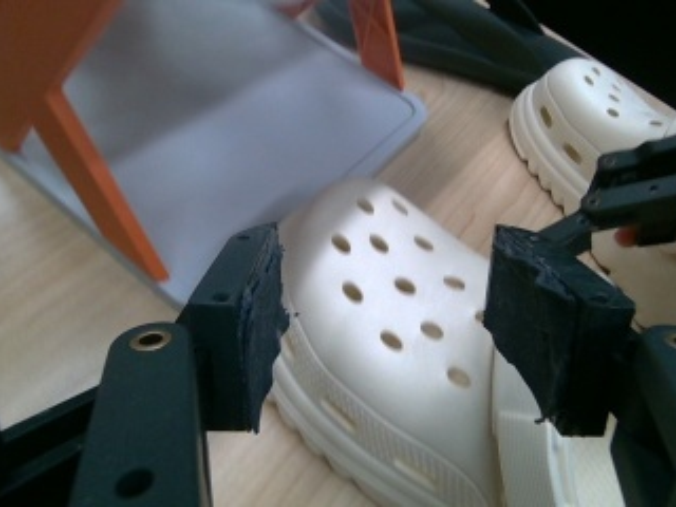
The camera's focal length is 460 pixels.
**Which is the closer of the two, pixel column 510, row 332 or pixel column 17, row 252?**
pixel column 510, row 332

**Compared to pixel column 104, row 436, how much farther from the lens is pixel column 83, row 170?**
approx. 13.3cm

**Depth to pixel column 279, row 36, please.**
approx. 35.6cm

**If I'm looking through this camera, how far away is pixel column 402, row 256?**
approx. 19.6cm

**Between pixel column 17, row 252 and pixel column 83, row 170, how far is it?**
approx. 6.8cm

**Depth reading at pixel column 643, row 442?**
approx. 6.6cm

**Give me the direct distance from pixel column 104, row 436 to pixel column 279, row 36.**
approx. 35.8cm

